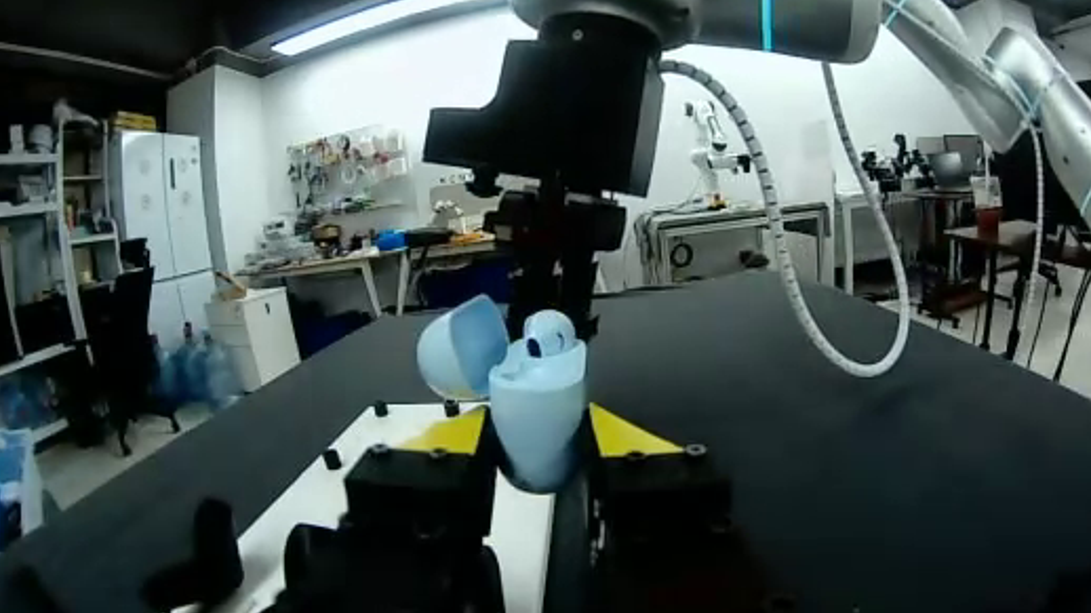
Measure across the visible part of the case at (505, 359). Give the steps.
Real span ≈ 4.5 cm
Opposite edges: (458, 307), (572, 435)
Span in the image = √((572 − 458)² + (435 − 307)²) = 171 px
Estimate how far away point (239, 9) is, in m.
2.809
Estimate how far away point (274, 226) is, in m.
3.152
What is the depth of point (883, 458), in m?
0.168
